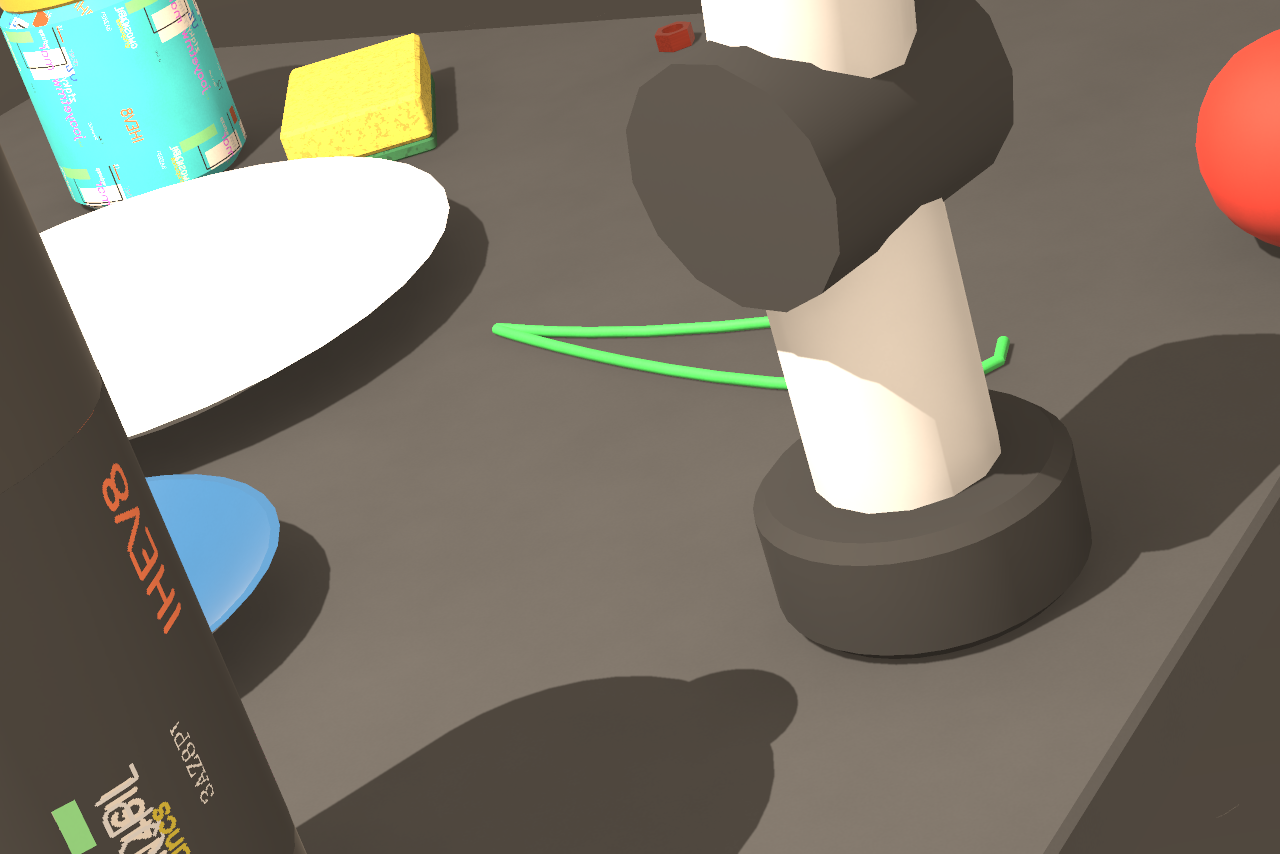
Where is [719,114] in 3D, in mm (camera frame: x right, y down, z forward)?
(18, -71, 514)

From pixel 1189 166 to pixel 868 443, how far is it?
279 mm

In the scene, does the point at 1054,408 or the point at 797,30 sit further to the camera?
the point at 1054,408

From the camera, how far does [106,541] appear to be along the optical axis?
0.443 metres

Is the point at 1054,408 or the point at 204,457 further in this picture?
the point at 204,457

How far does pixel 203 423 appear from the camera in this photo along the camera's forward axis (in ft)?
2.705

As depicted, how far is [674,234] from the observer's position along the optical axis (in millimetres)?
547

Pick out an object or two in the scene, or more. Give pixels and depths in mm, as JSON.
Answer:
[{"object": "plate", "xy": [238, 275], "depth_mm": 939}, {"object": "sponge", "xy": [362, 104], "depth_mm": 1021}]

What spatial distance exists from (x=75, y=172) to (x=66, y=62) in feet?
0.190

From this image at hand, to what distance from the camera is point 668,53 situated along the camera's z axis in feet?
3.459

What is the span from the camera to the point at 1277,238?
689 mm

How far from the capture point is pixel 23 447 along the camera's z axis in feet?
1.393

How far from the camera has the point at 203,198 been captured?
0.995 metres

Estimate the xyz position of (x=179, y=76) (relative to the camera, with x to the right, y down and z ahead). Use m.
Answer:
(-0.213, -0.162, 1.051)

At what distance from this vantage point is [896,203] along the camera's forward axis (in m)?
0.522

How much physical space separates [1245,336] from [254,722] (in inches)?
12.12

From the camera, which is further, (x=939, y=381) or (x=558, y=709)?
(x=558, y=709)

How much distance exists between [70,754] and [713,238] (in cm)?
19.4
